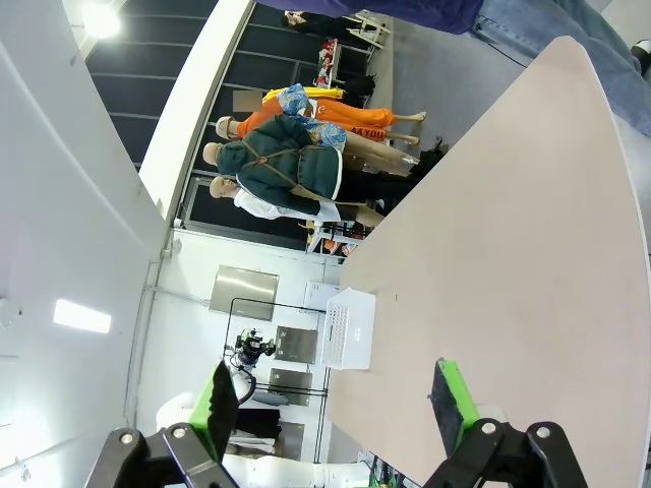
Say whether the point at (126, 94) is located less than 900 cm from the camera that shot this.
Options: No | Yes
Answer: Yes
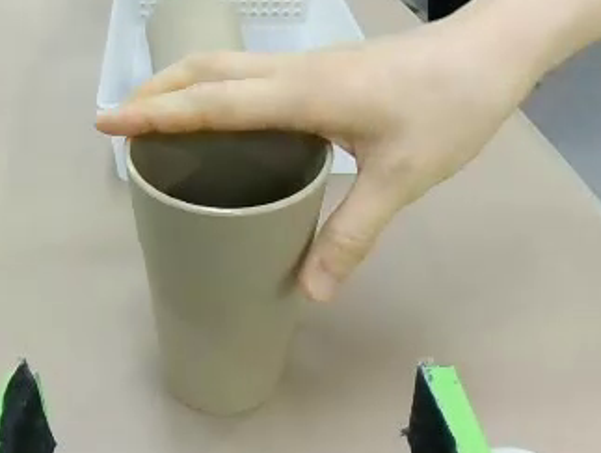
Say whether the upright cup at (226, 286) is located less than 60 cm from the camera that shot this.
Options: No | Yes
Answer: Yes
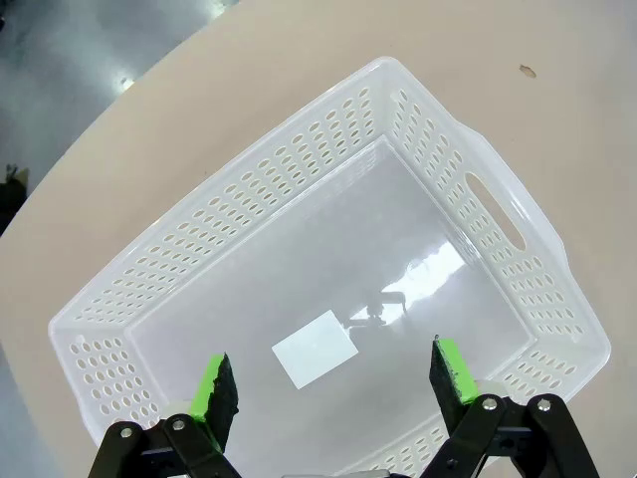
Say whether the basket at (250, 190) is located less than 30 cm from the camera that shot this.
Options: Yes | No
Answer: Yes
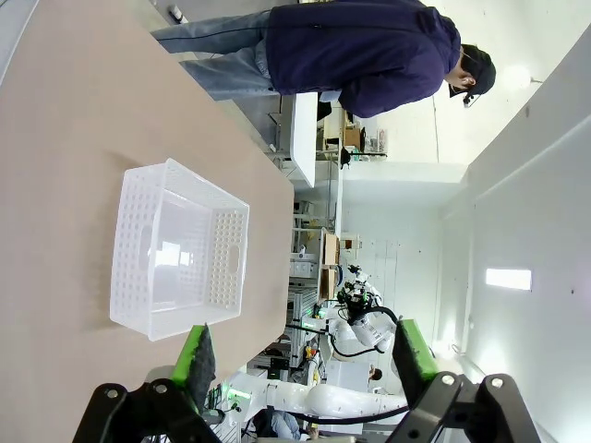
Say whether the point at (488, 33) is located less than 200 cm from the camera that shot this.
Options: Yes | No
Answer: No
